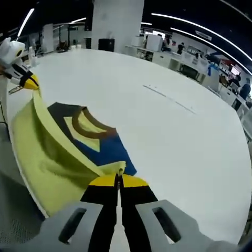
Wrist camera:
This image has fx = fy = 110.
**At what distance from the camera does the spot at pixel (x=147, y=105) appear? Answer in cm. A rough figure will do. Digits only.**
39

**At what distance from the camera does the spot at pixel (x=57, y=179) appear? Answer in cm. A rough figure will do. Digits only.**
16

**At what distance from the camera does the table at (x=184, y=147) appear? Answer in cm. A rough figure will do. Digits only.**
28

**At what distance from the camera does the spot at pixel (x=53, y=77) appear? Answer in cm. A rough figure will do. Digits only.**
48

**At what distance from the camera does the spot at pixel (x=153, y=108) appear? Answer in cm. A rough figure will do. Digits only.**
38

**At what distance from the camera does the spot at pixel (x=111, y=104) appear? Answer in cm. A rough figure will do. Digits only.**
36

